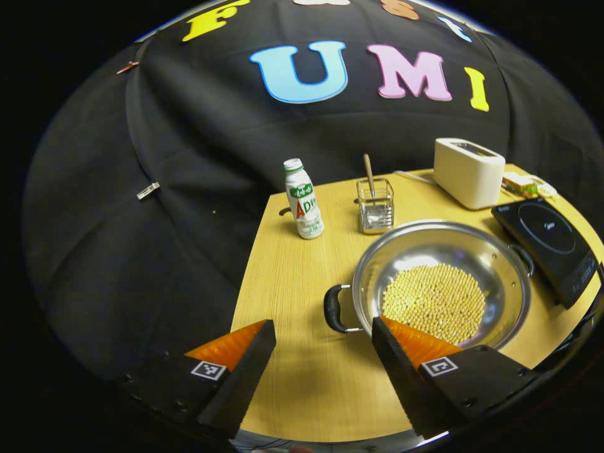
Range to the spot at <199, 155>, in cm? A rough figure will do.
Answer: The spot at <199, 155> has a depth from the camera of 61 centimeters.
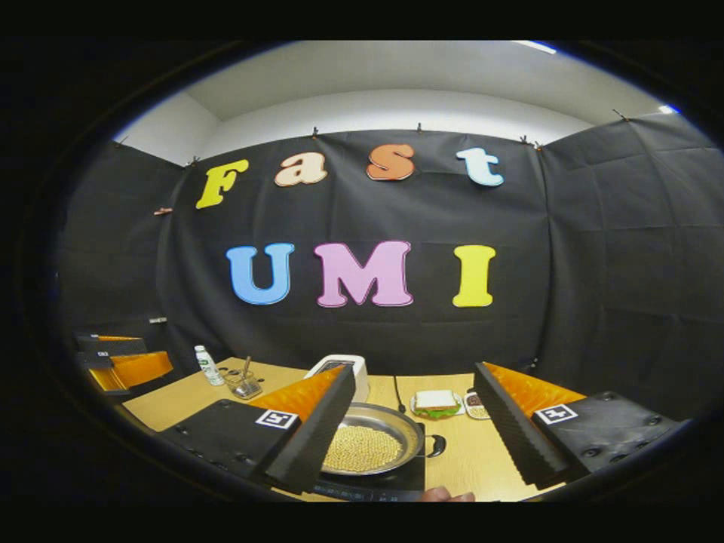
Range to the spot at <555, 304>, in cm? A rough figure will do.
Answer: The spot at <555, 304> has a depth from the camera of 67 centimeters.
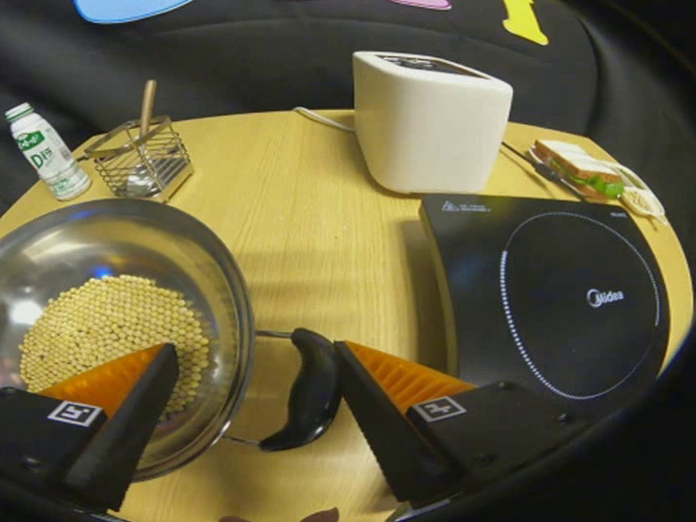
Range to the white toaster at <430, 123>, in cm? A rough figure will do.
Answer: The white toaster at <430, 123> has a depth from the camera of 22 centimeters.
